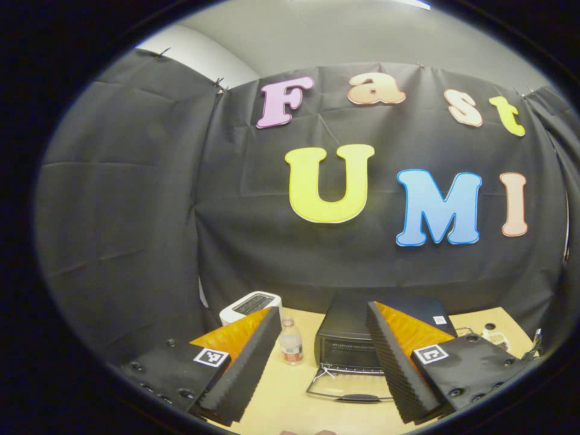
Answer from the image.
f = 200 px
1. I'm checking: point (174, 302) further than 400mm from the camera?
yep
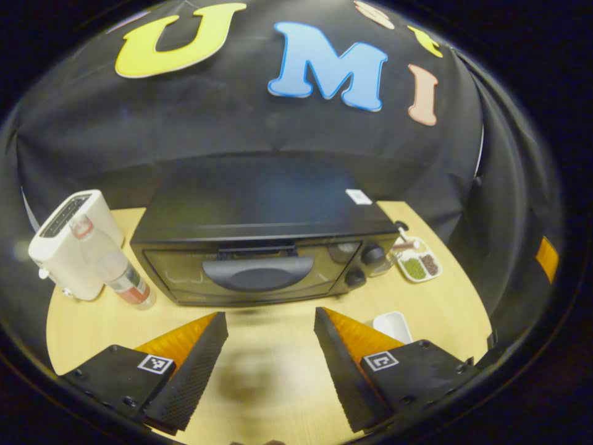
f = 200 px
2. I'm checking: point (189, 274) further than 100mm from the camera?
yep
